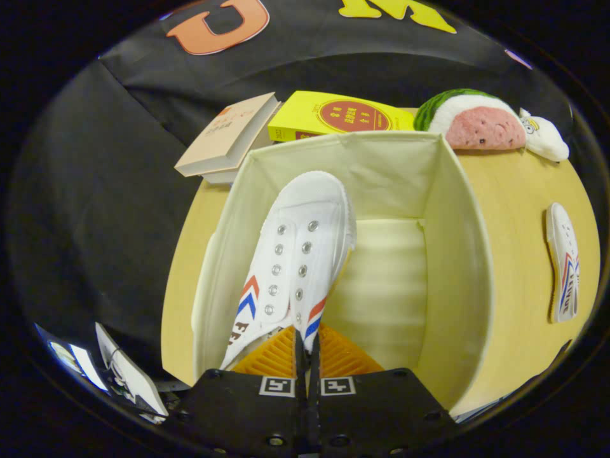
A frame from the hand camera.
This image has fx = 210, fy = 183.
What's the depth of the storage box near (x=459, y=254) in this frame?
Answer:
12.4 centimetres
What's the depth of the surface at (x=208, y=100) in this frame?
Answer:
47.4 centimetres
What's the depth of the surface at (x=218, y=156) in this frame?
Answer:
30.1 centimetres
What's the depth of the surface at (x=191, y=251) in this frame?
Answer:
35.9 centimetres
What's the depth of the surface at (x=264, y=306) in this frame?
Answer:
13.4 centimetres
